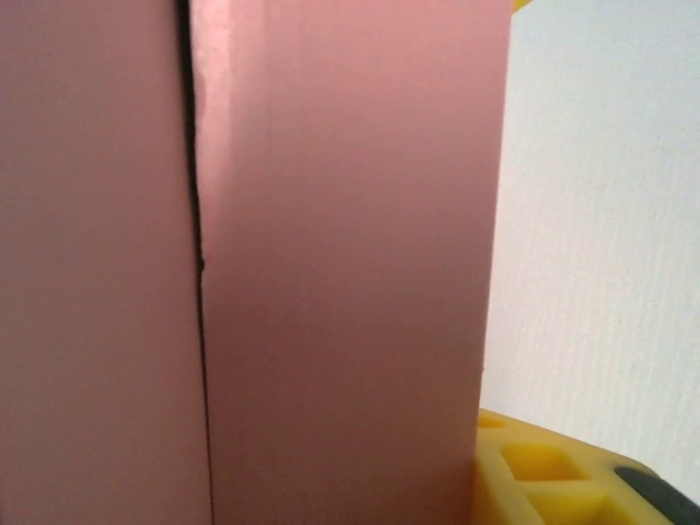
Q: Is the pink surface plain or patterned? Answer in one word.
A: Plain
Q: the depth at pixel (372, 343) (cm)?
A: Approx. 6 centimetres.
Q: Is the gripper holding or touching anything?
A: A flat-sided pink object is right up against the yellow gripper part, but it's unclear whether it is being gripped.
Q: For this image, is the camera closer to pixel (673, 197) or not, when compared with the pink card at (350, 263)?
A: No.
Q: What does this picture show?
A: A close-up of pink, flat surfaces with a dark gap between them, next to a yellow part with cut-out holes and a pale white background.
